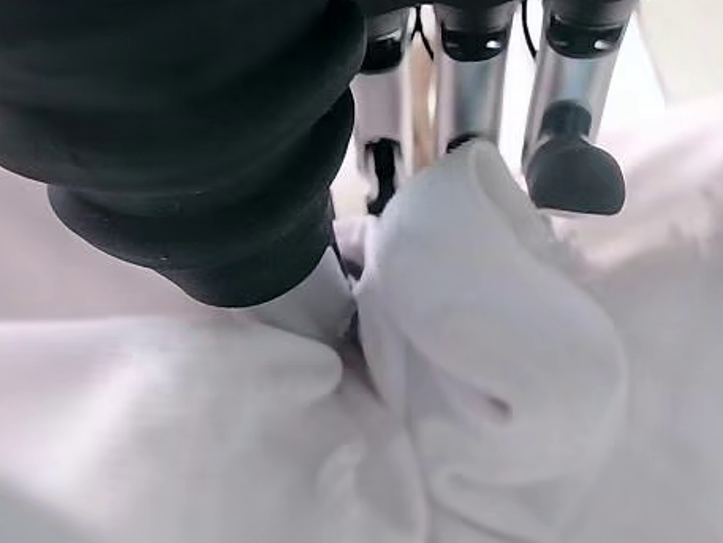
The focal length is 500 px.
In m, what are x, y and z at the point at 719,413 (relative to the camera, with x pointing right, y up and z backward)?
(0.114, -0.045, -0.151)

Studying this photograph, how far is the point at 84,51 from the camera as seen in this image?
4.6 centimetres

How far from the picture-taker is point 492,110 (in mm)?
121

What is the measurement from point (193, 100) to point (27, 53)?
0.01 metres

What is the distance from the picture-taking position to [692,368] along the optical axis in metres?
0.15

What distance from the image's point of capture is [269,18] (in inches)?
1.92

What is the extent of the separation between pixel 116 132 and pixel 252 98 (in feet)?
0.05

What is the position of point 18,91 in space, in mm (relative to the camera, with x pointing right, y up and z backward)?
(-34, 18, -52)

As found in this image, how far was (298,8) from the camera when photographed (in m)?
0.05

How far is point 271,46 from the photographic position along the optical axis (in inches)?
2.02

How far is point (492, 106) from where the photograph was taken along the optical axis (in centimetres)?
12.0

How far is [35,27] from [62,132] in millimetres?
13

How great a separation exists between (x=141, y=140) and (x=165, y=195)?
0.034ft

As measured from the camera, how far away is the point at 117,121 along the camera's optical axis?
0.176ft

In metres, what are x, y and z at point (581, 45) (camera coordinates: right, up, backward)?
(0.048, 0.049, -0.108)

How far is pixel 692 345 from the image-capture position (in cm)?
15.6
